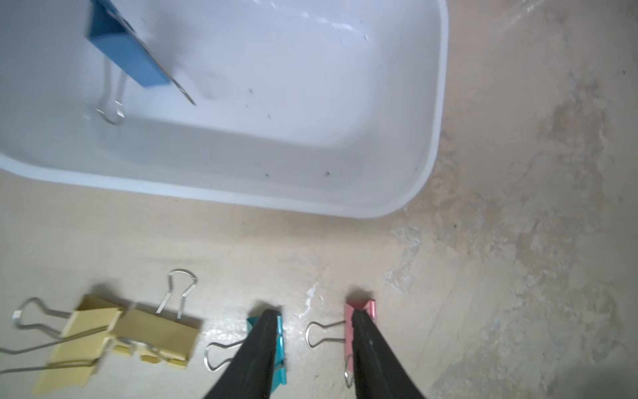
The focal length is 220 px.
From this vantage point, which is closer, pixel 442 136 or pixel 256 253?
pixel 256 253

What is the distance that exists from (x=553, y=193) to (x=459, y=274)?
5.50 inches

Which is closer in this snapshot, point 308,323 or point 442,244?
point 308,323

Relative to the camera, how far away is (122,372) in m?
0.163

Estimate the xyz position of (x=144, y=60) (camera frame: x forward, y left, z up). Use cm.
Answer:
(14.1, 10.8, 8.1)

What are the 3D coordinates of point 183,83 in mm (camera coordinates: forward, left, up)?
(171, 101, 81)

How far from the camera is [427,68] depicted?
0.506ft

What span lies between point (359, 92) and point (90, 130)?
208mm

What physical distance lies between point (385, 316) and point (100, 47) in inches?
10.50

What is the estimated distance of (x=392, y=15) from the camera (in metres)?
0.176

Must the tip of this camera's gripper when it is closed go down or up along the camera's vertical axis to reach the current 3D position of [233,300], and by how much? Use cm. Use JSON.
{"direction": "down", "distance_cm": 2.5}

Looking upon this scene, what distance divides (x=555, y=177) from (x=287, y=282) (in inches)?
11.82

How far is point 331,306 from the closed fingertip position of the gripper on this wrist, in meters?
0.104

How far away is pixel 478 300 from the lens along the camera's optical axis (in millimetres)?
220

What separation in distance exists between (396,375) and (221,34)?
8.78 inches

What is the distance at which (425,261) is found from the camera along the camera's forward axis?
210mm

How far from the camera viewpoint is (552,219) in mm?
239

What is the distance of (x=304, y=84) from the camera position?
0.618ft

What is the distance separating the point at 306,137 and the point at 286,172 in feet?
0.105

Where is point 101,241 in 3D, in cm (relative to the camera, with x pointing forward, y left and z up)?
(16.1, 15.4, -3.0)

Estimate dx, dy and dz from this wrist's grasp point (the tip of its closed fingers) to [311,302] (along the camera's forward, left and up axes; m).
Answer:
(0.093, 0.004, -0.031)

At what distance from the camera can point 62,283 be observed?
0.513 feet

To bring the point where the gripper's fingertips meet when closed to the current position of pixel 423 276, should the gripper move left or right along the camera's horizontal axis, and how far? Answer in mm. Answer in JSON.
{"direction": "right", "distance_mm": 100}

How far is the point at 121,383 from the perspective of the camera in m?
0.163

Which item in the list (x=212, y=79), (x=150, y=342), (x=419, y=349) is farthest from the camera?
(x=419, y=349)

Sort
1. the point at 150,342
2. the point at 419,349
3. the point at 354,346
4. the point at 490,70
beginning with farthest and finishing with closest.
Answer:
the point at 490,70 → the point at 419,349 → the point at 150,342 → the point at 354,346

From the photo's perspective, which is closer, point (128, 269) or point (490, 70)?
point (128, 269)
